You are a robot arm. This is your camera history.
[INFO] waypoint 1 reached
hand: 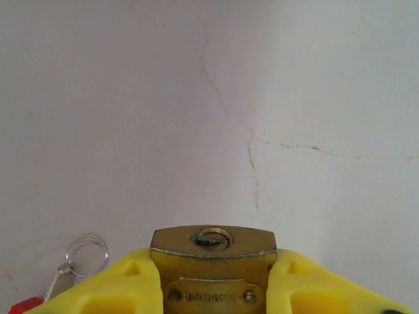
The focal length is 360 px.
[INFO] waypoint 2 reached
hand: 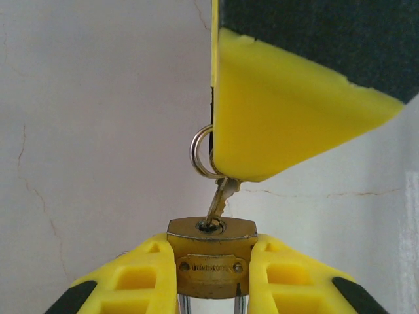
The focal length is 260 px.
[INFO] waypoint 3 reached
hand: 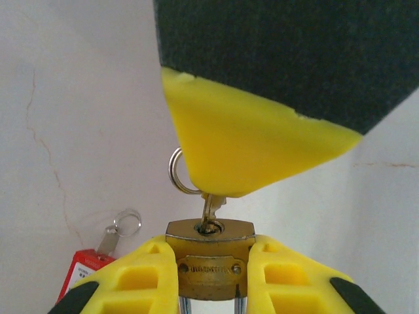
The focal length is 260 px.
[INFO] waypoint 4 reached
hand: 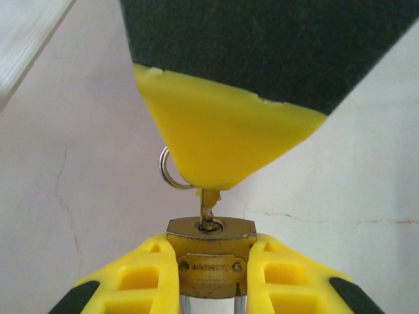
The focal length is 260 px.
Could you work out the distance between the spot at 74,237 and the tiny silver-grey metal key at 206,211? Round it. 24 centimeters
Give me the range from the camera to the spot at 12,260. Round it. 28 centimeters
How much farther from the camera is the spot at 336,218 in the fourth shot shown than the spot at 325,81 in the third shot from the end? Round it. 14 centimeters
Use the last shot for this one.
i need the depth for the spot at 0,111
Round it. 46 centimeters
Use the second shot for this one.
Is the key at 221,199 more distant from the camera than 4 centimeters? Yep
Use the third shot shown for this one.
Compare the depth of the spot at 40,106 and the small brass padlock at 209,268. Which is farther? The spot at 40,106
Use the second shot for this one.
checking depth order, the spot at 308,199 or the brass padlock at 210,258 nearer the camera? The brass padlock at 210,258
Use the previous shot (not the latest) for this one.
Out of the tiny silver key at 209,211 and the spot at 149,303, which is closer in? The spot at 149,303
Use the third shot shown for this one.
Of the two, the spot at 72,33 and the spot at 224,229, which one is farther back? The spot at 72,33
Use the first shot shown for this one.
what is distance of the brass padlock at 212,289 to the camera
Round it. 8 centimeters
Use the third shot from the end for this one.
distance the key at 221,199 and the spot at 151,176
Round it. 17 centimeters
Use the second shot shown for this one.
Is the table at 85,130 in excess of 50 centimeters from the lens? Nope
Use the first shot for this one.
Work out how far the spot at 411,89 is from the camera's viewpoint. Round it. 19 centimeters
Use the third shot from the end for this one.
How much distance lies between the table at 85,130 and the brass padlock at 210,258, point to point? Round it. 25 centimeters
